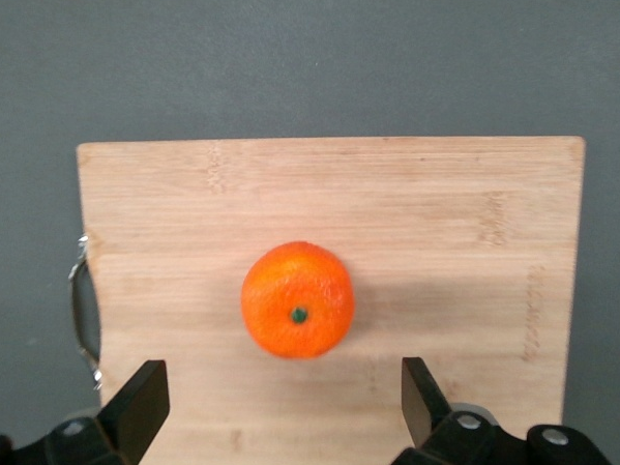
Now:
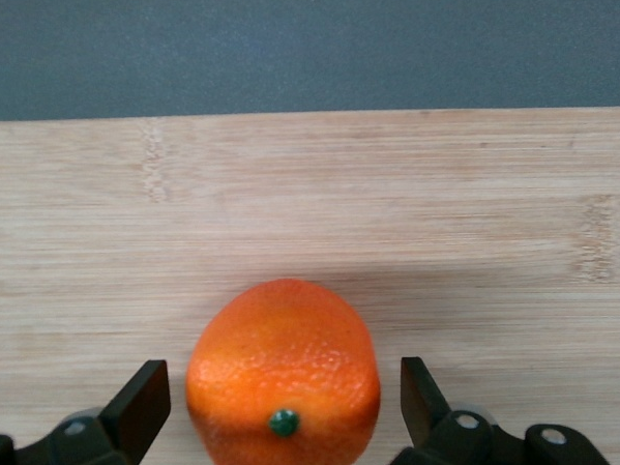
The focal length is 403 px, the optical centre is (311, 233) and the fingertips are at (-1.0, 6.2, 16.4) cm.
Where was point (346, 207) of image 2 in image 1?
[336, 198]
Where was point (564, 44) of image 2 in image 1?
[474, 96]
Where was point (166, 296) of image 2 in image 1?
[220, 254]
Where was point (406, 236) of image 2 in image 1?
[374, 216]
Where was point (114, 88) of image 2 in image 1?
[188, 120]
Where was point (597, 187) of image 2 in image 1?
[494, 187]
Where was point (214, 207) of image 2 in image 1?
[253, 197]
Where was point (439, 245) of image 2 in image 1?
[395, 222]
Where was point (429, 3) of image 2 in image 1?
[390, 68]
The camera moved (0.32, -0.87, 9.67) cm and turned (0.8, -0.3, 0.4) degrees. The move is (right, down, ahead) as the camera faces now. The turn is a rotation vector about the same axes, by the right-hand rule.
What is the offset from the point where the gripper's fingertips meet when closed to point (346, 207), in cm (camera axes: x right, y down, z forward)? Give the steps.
In image 1: (336, 198)
Lens distortion: small
Without the rotation = (336, 198) rotated by (-0.8, 0.3, -0.4) degrees = (338, 203)
Shift in x = 338 - 346 = -8 px, too small to triangulate
Depth ~ 16.5 cm
Right of the camera = (x - centre x) * depth / focal length = (346 - 311) * 16.5 / 403 = 1.4 cm
Down from the camera = (y - centre y) * depth / focal length = (207 - 233) * 16.5 / 403 = -1.1 cm
Offset = (right, down, depth) - fingertips = (1.4, -1.1, 16.5) - (-1.0, 6.2, 16.4) = (2.4, -7.3, 0.1) cm
Between the fingers? no
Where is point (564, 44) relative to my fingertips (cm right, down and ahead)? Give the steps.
In image 1: (474, 96)
Lens distortion: small
Without the rotation = (474, 96) rotated by (-0.8, 0.3, -0.4) degrees = (475, 101)
Shift in x = 475 - 564 = -89 px
Pixels from centre = 475 - 311 = 164 px
Depth = (focal length * move right - pixels from centre * move ahead) / shift = (403 * 0.32 - 164 * 9.67) / (-89) = (128.96 - 1585.88) / (-89) = -1456.92 / (-89) = 16.4 cm
Right of the camera ~ 10.4 cm
Down from the camera ~ -7.8 cm
Offset = (right, down, depth) - fingertips = (10.4, -7.8, 16.4) - (-1.0, 6.2, 16.4) = (11.4, -14.0, 0.0) cm
Between the fingers? no
